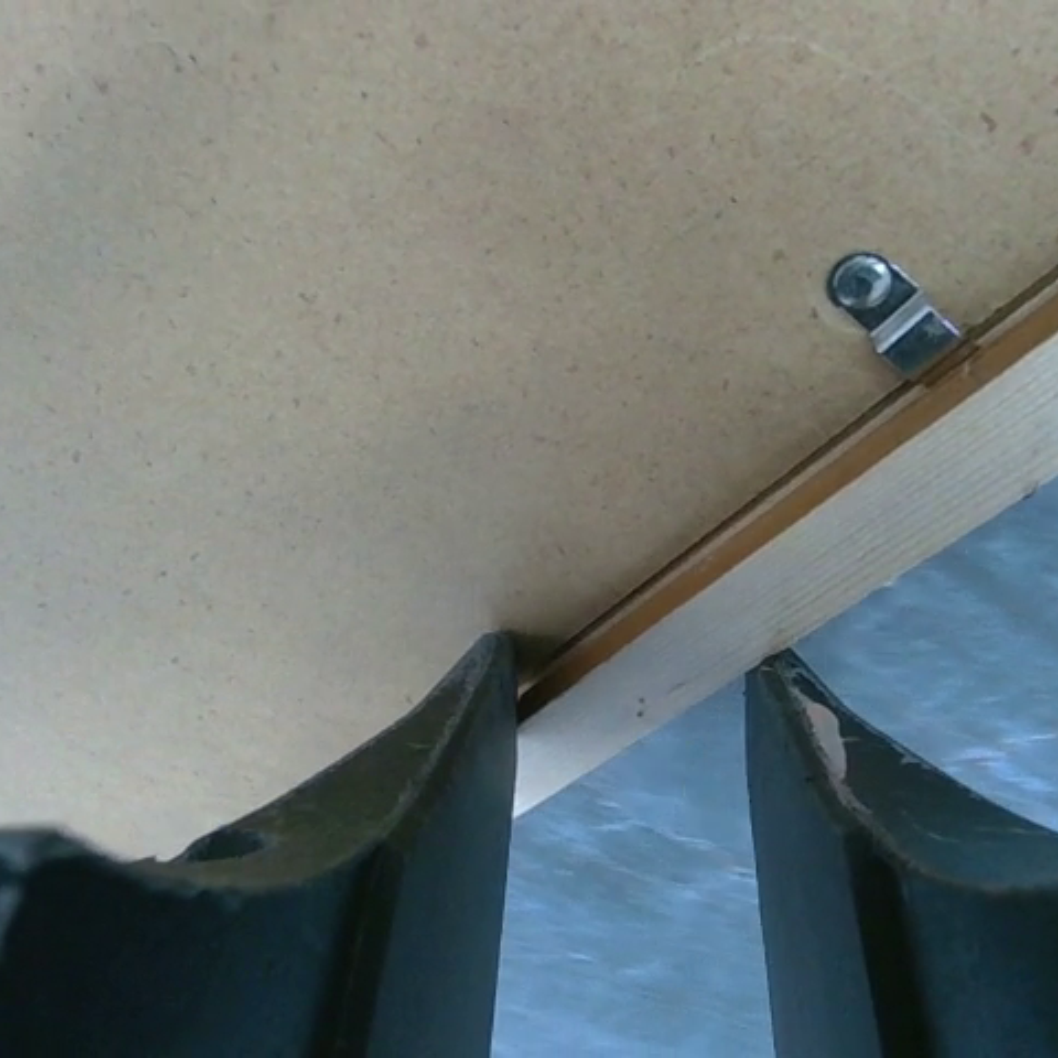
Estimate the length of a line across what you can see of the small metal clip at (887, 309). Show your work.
Actual size ≈ 1.7 cm
Opposite edges: (840, 262), (938, 360)
Size in the image = √((938 − 840)² + (360 − 262)²) = 139 px
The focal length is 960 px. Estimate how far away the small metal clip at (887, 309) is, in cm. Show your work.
Distance = focal length × actual size ÷ size in the image = 960 × 1.7 ÷ 139 = 11.7 cm
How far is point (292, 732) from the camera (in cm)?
17.8
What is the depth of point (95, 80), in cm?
10.8
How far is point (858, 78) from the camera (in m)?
0.098
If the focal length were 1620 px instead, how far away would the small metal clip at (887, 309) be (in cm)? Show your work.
Distance = focal length × actual size ÷ size in the image = 1620 × 1.7 ÷ 139 = 19.8 cm
